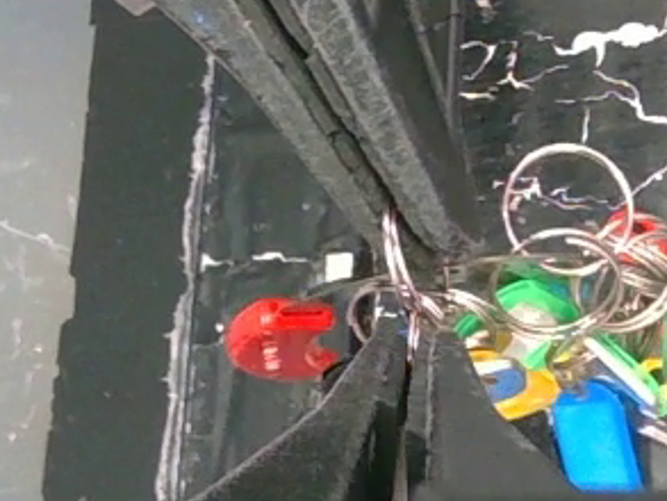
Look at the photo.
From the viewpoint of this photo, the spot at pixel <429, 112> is 15.2cm away.
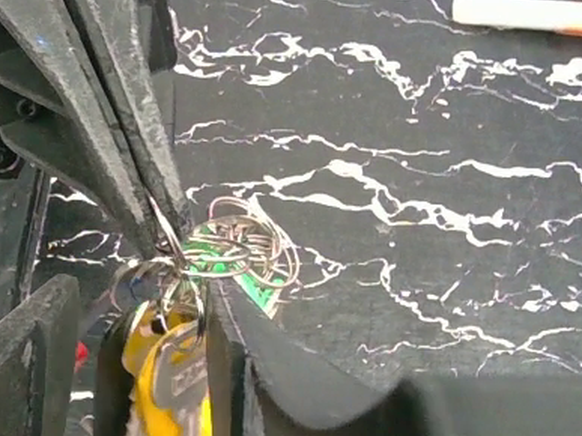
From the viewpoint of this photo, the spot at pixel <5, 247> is 36.2cm away.
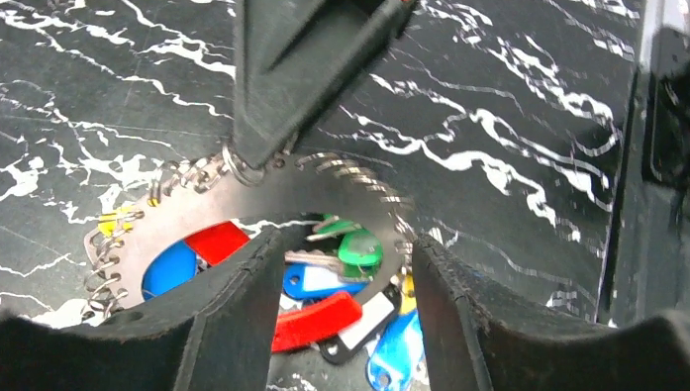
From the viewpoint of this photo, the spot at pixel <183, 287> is 9.3cm away.
